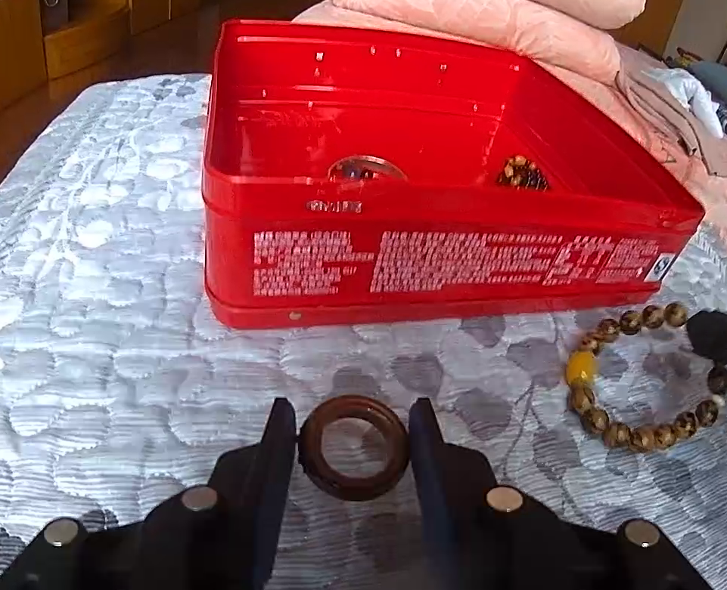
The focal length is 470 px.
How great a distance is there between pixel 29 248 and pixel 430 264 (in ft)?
0.626

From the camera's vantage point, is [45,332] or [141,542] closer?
[141,542]

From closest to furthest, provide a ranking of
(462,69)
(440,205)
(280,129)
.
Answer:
(440,205), (280,129), (462,69)

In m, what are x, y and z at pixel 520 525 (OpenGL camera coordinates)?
(0.027, -0.039, -0.069)

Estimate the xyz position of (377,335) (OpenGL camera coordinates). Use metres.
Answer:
(0.006, -0.016, -0.189)

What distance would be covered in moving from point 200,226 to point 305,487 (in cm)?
13.8

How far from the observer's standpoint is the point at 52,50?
1.283 m

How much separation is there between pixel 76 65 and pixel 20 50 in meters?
0.313

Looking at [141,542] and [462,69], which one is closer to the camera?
[141,542]

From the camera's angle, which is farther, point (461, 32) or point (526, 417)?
point (461, 32)

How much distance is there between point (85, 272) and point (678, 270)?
357mm

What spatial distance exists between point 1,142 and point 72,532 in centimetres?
156.9

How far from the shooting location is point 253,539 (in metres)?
0.067

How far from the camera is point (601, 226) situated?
179mm

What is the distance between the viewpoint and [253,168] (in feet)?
0.862

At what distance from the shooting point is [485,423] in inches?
6.54

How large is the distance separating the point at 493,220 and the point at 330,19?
31.16 inches

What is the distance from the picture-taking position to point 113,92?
322 millimetres

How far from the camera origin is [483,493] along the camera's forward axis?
0.079m

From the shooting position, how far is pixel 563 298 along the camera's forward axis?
0.693 feet

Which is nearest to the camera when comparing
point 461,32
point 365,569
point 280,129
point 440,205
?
point 365,569

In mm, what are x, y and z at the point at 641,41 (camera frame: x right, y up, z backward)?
(2071, 1886, -2631)

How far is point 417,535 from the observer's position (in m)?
0.131
